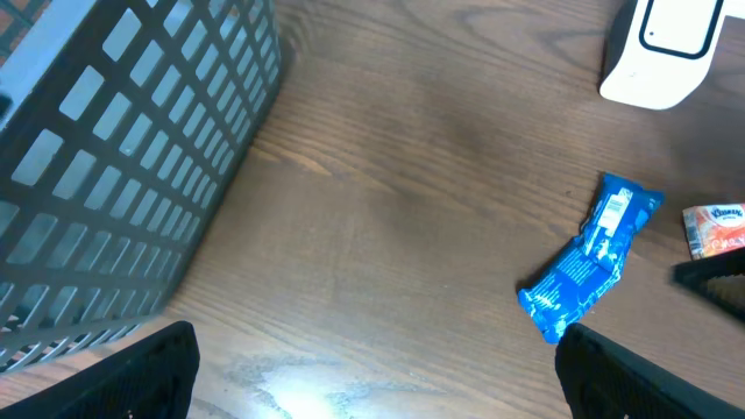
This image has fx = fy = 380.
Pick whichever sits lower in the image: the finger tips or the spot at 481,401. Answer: The spot at 481,401
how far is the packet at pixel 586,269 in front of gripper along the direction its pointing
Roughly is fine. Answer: 9 in
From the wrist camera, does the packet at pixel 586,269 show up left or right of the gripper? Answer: Right
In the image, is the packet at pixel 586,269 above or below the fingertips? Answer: Above
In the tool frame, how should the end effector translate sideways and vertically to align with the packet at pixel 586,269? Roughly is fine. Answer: Right by 8 in and down by 6 in
